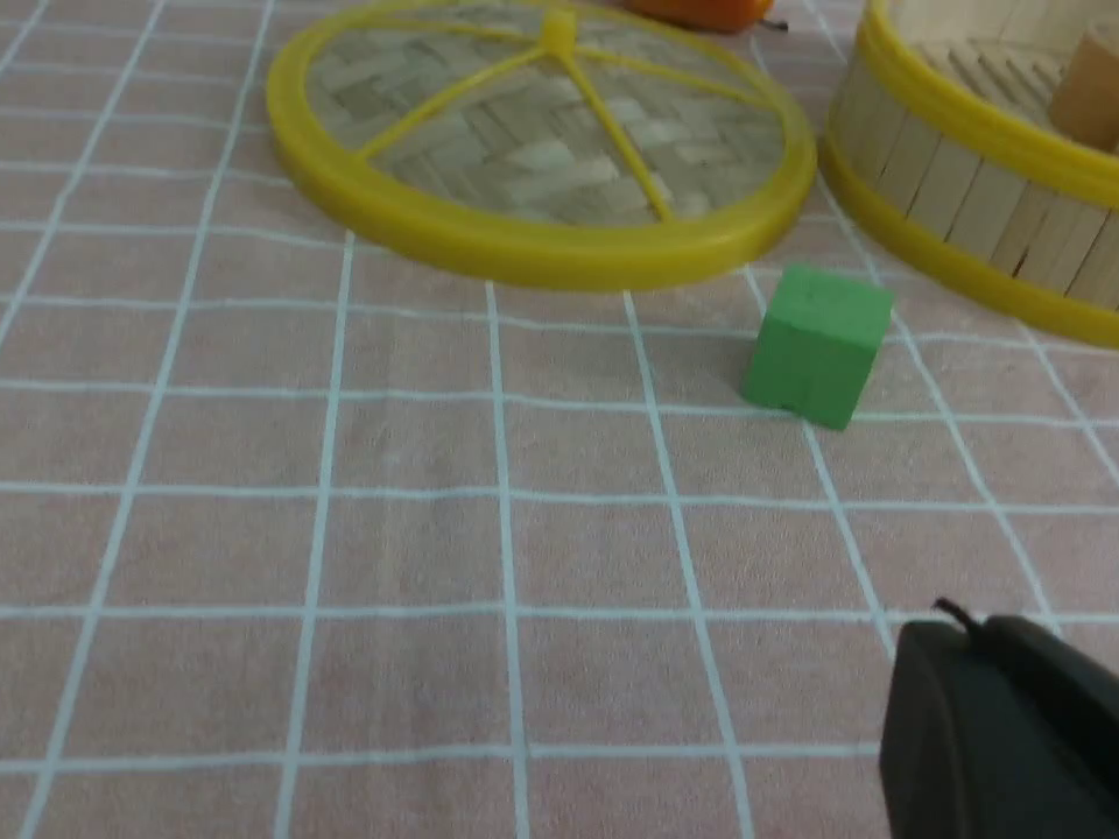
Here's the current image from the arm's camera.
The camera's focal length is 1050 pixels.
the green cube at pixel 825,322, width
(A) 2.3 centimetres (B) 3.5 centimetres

(B)

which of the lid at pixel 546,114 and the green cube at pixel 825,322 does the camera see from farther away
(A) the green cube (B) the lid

(B)

